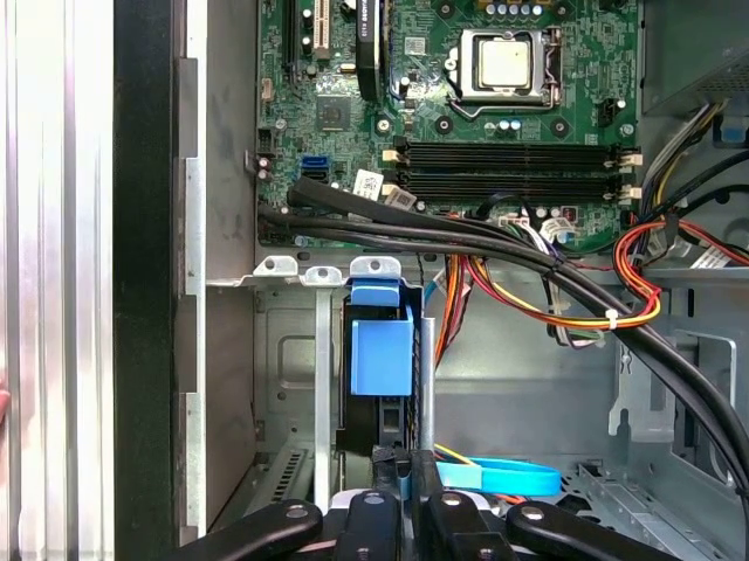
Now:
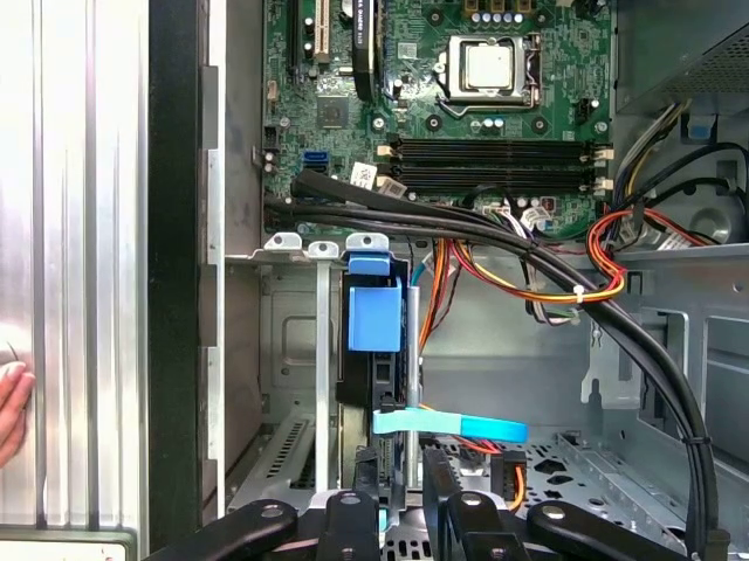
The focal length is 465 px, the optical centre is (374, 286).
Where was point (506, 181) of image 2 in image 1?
[523, 189]
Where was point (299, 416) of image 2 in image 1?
[296, 445]
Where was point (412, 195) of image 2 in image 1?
[421, 205]
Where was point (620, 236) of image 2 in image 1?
[648, 249]
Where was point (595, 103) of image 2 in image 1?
[621, 103]
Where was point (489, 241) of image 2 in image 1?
[509, 258]
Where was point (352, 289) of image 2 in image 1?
[356, 323]
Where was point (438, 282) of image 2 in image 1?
[451, 302]
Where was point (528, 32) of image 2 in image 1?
[547, 25]
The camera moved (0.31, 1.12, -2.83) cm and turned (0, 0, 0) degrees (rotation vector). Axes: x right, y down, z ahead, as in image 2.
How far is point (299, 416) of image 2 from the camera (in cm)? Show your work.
In image 1: (296, 445)
Lens distortion: small
Without the rotation = (296, 445) rotated by (0, 0, 0) degrees = (296, 445)
Parallax in y = 445 − 416 = 29 px
Pixels from centre = 445 − 286 = 159 px
Depth = (focal length × move down − pixels from centre × move ahead) / parallax = (465 × 1.12 − 159 × (-2.83)) / 29 = (520.8 − (-449.97)) / 29 = 970.77 / 29 = 33.5 cm
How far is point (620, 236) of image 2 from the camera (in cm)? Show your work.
In image 1: (648, 249)
Lens distortion: small
Without the rotation = (648, 249) rotated by (0, 0, 0) degrees = (648, 249)
Parallax in x = 648 − 620 = 28 px
Pixels from centre = 648 − 374 = 274 px
Depth = (focal length × move right − pixels from centre × move ahead) / parallax = (465 × 0.31 − 274 × (-2.83)) / 28 = (144.15 − (-775.42)) / 28 = 919.57 / 28 = 32.8 cm
